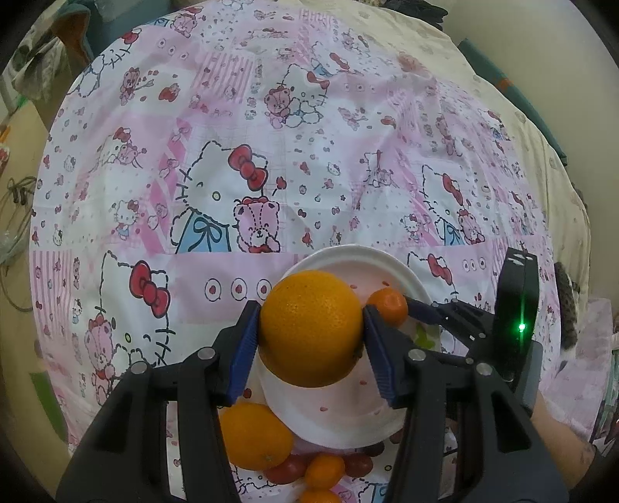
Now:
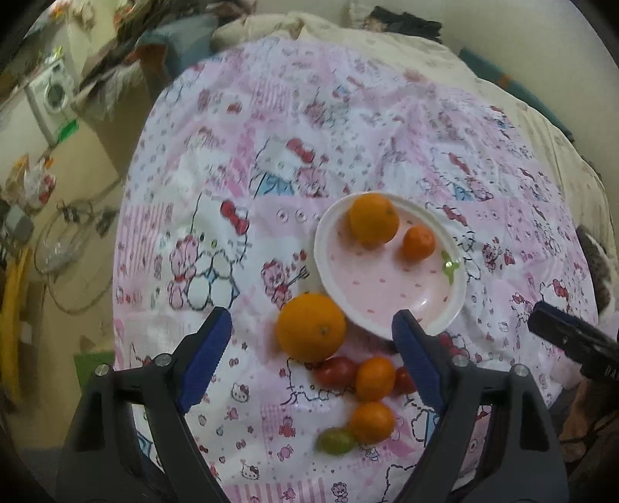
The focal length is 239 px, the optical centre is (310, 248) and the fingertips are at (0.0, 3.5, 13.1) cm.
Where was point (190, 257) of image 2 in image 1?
[105, 351]
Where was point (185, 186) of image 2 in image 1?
[91, 233]
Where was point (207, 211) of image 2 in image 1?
[113, 285]
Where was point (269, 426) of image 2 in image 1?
out of view
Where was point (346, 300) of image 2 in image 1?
[294, 407]
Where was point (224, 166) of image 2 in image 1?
[137, 200]
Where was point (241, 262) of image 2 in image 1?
[164, 360]
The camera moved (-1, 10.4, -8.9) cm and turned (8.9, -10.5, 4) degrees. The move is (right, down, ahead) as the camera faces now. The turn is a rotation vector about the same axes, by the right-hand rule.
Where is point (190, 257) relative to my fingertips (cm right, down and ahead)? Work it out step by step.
Match in image 1: (105, 351)
Lens distortion: too large to triangulate
Depth by eye ≈ 22.7 cm
Right of the camera ≈ -12.6 cm
Down from the camera ≈ 0.9 cm
Offset = (right, down, depth) − fingertips = (-12.6, 0.9, 22.7) − (0.0, 3.5, 13.1) = (-12.6, -2.6, 9.6) cm
Would the fingertips close on that exact spot? no
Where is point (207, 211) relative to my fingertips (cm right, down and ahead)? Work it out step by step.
Match in image 1: (113, 285)
Lens distortion: too large to triangulate
Depth by eye ≈ 24.7 cm
Right of the camera ≈ -11.6 cm
Down from the camera ≈ -4.1 cm
Offset = (right, down, depth) − fingertips = (-11.6, -4.1, 24.7) − (0.0, 3.5, 13.1) = (-11.6, -7.6, 11.6) cm
Would the fingertips close on that exact spot? no
